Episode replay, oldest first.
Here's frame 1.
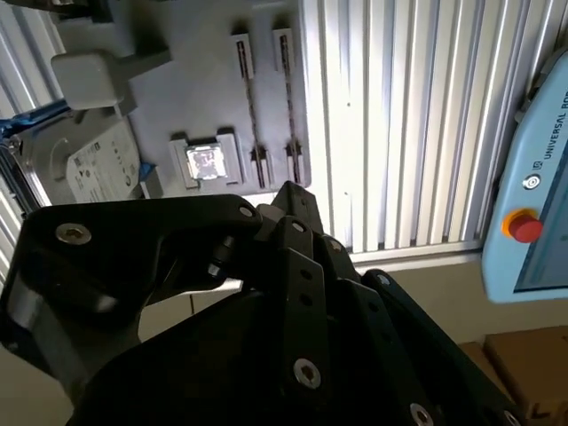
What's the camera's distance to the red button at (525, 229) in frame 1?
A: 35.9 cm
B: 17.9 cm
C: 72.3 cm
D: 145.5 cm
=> A
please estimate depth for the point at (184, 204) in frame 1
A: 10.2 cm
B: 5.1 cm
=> A
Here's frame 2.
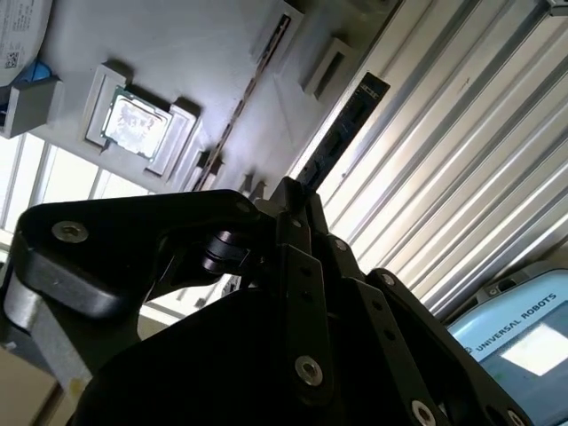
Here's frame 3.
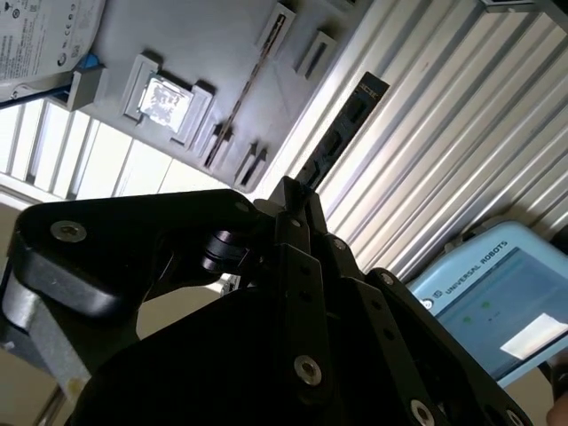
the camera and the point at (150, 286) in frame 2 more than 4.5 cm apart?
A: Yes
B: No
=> A
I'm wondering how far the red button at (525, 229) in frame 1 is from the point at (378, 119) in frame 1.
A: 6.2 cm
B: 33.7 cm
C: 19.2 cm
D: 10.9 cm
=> C
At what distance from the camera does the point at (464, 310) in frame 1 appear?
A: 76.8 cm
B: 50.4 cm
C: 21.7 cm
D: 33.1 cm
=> B
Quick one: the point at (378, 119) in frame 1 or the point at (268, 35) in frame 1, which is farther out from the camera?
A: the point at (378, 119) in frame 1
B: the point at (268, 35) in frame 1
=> A
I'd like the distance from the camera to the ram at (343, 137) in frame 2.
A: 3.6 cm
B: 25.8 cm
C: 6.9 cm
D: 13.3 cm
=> D
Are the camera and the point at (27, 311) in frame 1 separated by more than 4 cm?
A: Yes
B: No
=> A
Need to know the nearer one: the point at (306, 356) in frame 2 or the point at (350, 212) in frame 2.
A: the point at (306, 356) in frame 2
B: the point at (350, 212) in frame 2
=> A
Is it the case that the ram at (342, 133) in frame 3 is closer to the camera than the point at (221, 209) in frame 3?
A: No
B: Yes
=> A
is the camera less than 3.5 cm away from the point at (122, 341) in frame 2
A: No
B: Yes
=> A
